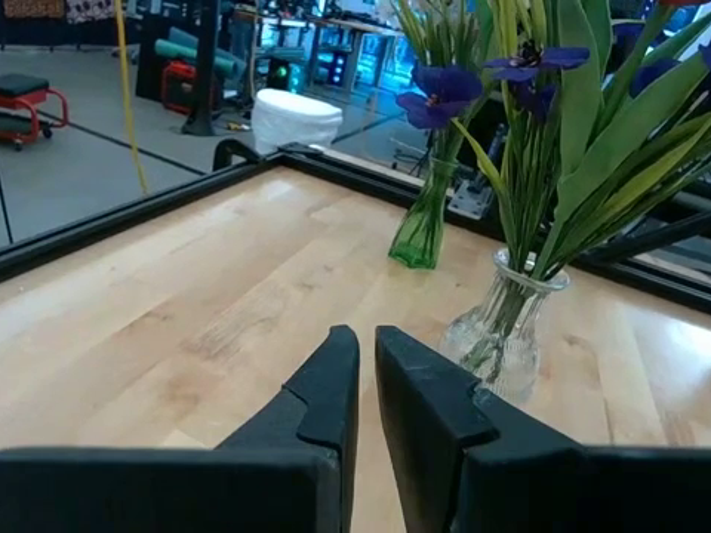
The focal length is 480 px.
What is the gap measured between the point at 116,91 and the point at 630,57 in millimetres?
4989

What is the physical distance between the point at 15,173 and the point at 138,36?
246.2cm

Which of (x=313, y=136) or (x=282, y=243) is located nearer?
(x=282, y=243)

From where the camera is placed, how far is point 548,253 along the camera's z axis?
285mm

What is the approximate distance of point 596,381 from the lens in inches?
18.45

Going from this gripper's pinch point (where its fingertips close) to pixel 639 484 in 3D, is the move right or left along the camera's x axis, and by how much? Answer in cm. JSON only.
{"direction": "right", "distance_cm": 1.9}

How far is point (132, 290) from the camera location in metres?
0.41

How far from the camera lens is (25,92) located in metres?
2.64

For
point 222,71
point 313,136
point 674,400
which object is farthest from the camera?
point 222,71

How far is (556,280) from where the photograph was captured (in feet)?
1.00

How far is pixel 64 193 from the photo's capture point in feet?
7.77

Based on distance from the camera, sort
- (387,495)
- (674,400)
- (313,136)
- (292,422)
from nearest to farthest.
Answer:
(292,422) → (387,495) → (674,400) → (313,136)

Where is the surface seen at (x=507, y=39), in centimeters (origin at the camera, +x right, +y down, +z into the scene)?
(7.1, -10.8, 23.3)

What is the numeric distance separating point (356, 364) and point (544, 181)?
0.21 m

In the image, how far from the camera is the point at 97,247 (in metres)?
0.45

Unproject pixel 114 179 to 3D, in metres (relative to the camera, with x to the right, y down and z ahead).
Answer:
(-1.394, -0.501, 2.670)

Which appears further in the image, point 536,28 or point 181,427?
point 181,427

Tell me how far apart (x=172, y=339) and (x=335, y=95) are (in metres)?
4.99

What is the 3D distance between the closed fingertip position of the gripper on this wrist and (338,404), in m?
0.04

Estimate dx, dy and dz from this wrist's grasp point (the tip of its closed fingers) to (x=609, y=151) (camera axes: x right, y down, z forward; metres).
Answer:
(0.112, -0.072, 0.114)

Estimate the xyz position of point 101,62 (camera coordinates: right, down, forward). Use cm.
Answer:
(-281.0, -225.2, 508.5)

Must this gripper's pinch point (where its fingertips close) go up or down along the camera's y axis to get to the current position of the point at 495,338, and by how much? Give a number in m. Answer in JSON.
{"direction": "down", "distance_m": 0.029}

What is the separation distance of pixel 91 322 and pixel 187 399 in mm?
111

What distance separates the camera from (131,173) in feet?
9.16

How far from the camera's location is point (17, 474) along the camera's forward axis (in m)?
0.03

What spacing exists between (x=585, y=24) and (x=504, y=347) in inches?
7.86

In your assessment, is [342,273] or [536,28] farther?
[342,273]
